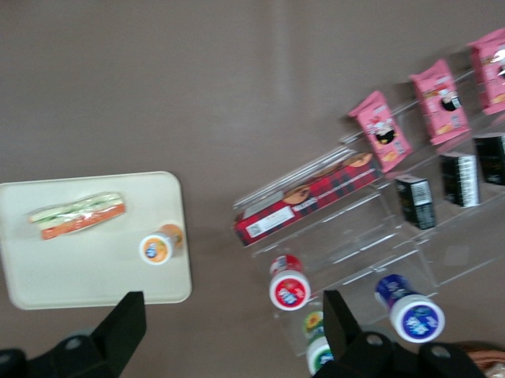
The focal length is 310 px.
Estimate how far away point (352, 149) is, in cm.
55.9
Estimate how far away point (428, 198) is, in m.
0.421
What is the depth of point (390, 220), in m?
0.568
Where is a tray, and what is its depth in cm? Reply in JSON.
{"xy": [46, 276], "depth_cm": 62.1}
